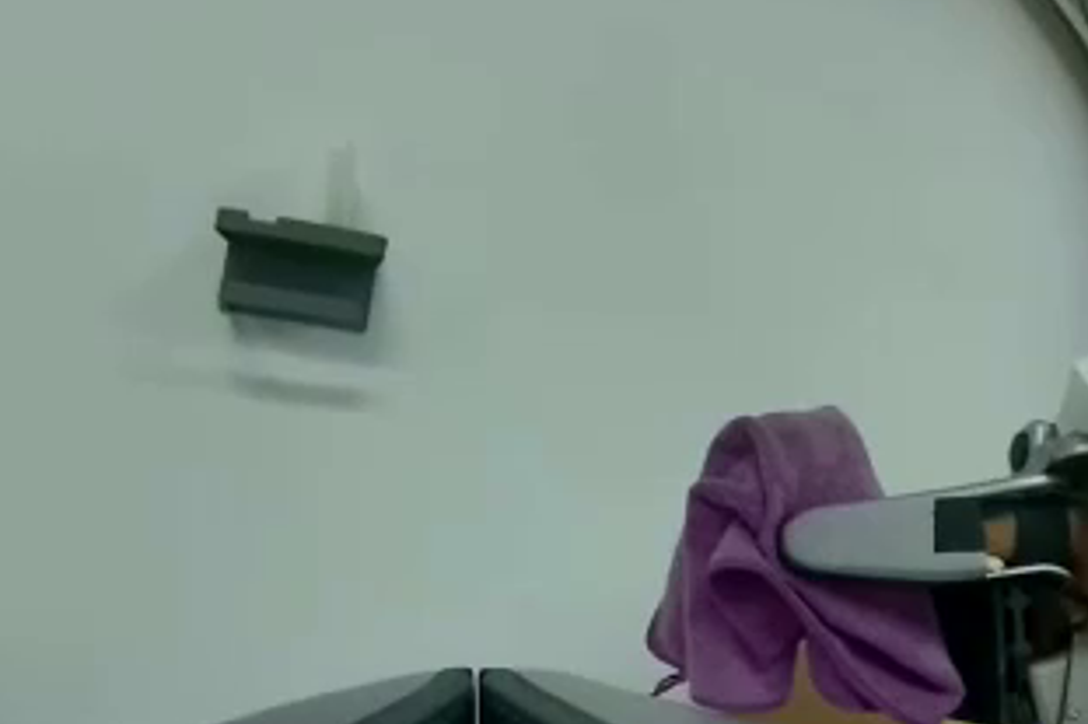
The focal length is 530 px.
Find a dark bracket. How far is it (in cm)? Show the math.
Location: (295, 267)
Endpoints: (287, 325), (303, 221)
Apparent span = sqrt((303 - 287)^2 + (325 - 221)^2) = 105 px
True span ≈ 9.5 cm
Distance from the camera = focal length * true span / apparent span = 530 * 9.5 / 105 = 48.0 cm
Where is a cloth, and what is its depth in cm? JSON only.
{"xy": [767, 568], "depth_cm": 18.5}
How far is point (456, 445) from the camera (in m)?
0.60
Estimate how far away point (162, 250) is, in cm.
48.7
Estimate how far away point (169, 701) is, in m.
0.55
